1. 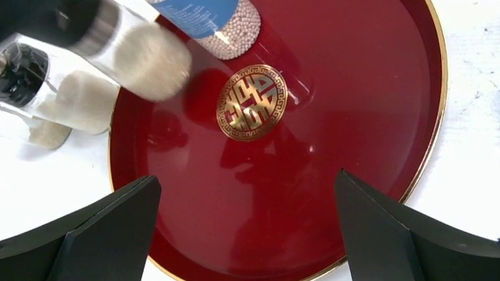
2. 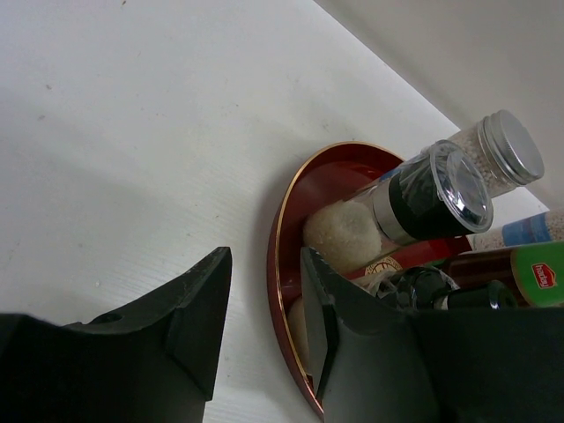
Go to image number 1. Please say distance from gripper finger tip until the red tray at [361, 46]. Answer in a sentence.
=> From the fingertips, the distance to the red tray at [361, 46] comes to 0.164 m.
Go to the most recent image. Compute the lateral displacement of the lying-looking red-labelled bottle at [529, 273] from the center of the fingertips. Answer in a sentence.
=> The lateral shift required before the jaws line up with the lying-looking red-labelled bottle at [529, 273] is 0.166 m to the right.
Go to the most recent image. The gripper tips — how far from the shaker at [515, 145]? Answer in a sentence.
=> The shaker at [515, 145] lies roughly 0.204 m from the fingertips.
